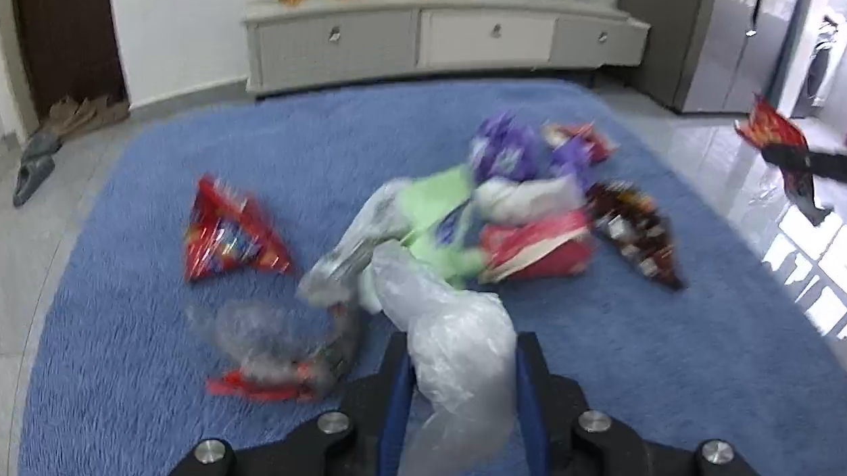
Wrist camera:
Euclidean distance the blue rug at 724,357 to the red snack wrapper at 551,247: 162 millimetres
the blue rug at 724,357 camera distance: 259 millimetres
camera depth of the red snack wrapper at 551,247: 277 millimetres
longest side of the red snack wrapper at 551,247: 77 millimetres
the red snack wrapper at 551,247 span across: 39 millimetres
